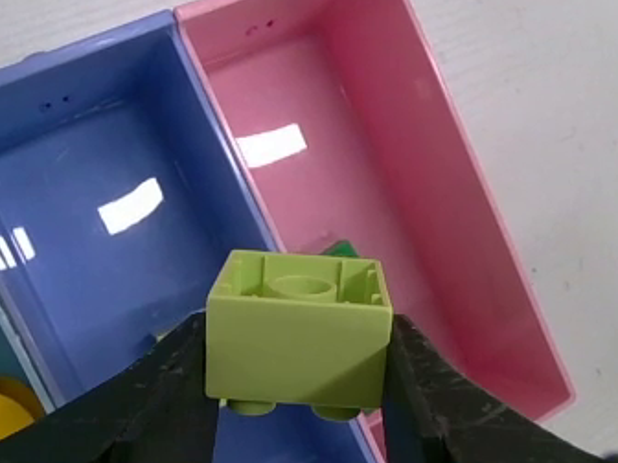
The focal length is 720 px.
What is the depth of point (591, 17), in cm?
33.8
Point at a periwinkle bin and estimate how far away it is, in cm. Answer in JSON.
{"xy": [85, 162], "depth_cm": 26.2}
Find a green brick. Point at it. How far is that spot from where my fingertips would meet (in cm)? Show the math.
Where the fingertips would meet: pixel (297, 329), depth ≈ 14.9 cm
Green brick: pixel (297, 324), depth ≈ 12.3 cm
Ahead = object depth − fingertip depth = 12.3 − 14.9 = -2.6 cm
Right of the fingertips ≈ 0.1 cm
Down from the fingertips ≈ -0.4 cm
Distance = √(ahead² + right² + down²) = √((-2.6)² + 0.1² + (-0.4)²) = 2.6 cm
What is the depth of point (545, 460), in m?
0.074
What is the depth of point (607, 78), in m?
0.341
